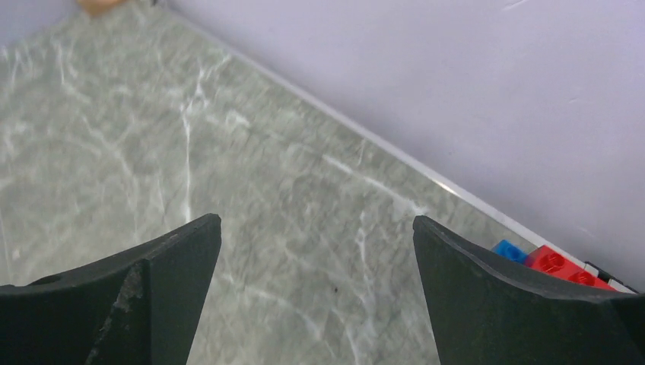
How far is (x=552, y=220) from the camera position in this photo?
0.28m

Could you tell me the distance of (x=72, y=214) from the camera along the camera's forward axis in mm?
271

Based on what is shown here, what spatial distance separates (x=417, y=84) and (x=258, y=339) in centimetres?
23.0

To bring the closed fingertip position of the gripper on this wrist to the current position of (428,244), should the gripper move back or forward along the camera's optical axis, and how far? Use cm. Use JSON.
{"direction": "back", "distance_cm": 2.2}

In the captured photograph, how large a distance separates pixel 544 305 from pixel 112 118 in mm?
380

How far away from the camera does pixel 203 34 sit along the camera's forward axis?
1.307ft

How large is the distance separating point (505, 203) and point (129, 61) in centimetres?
42.4

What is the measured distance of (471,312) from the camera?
0.09 m

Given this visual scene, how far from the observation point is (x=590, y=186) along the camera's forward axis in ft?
0.78

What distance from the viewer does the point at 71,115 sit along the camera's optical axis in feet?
1.08

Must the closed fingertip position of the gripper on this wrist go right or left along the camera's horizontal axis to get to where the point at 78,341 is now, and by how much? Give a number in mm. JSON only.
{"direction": "left", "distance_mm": 44}

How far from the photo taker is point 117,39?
39.4 centimetres

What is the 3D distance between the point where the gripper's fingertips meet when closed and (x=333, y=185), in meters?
0.14

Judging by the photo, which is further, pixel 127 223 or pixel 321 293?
pixel 127 223

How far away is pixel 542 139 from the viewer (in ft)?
0.77

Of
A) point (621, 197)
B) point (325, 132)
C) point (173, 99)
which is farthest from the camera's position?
point (173, 99)

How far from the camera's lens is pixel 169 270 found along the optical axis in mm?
102

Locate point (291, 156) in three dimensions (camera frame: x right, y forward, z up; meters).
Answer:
(-0.034, 0.302, 0.023)

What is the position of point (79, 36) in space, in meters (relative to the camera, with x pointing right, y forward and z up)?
(-0.303, 0.396, 0.175)

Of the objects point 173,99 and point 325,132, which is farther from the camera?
point 173,99

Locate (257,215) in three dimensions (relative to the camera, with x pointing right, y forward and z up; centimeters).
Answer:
(-5.8, 27.0, -2.8)

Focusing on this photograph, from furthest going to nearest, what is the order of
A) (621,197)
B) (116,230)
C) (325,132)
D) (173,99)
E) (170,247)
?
1. (173,99)
2. (325,132)
3. (116,230)
4. (621,197)
5. (170,247)

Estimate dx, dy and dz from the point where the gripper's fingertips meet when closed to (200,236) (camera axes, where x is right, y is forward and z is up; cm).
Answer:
(-4.3, -2.4, -0.2)

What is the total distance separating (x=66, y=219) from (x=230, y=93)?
0.605 ft

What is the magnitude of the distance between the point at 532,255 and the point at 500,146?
10.3cm

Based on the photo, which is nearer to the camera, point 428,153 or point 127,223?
point 127,223

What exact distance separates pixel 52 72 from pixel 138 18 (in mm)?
120
